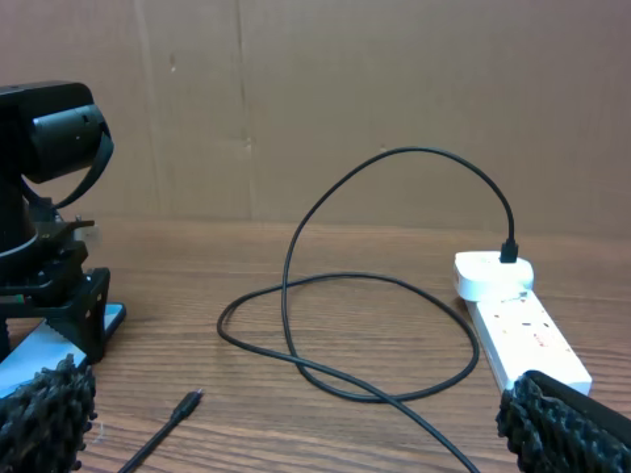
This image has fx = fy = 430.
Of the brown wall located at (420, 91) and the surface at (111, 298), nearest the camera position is the surface at (111, 298).
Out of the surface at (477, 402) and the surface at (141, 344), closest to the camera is the surface at (477, 402).
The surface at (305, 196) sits 626 mm from the camera.
